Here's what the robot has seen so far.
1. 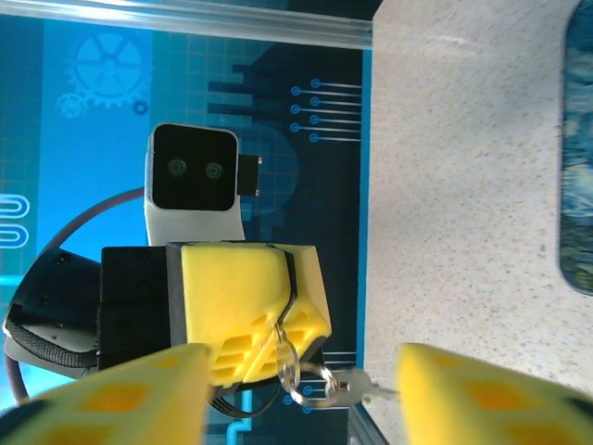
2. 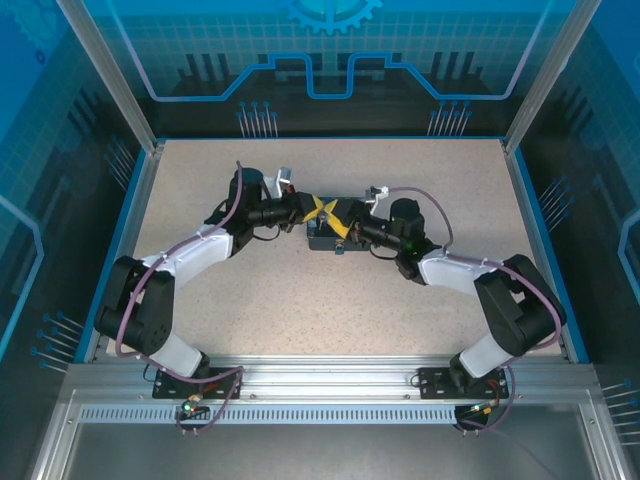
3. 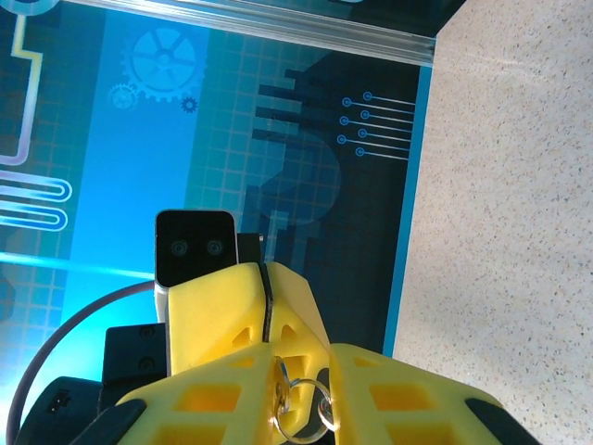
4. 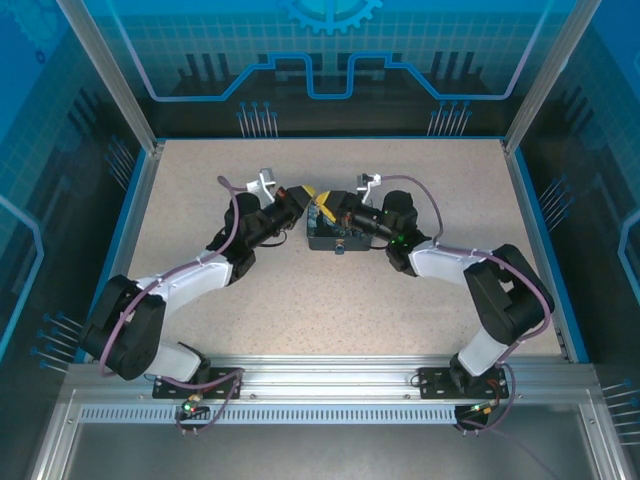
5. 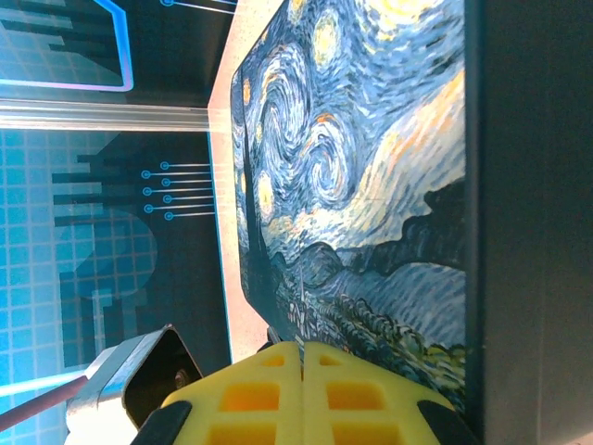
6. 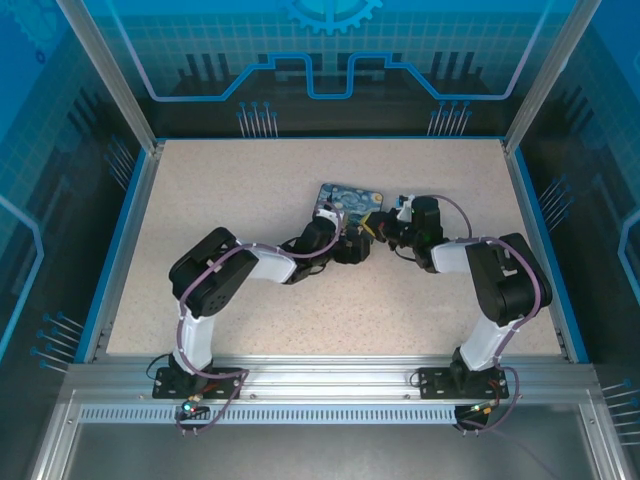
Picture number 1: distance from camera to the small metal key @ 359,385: 110 millimetres
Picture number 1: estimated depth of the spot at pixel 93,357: 209 millimetres
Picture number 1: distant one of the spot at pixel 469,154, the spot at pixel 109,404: The spot at pixel 469,154
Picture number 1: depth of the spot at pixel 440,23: 418 millimetres
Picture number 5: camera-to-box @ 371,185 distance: 85 millimetres
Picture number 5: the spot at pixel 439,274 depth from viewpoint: 67 millimetres
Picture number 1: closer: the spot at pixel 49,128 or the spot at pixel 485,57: The spot at pixel 485,57
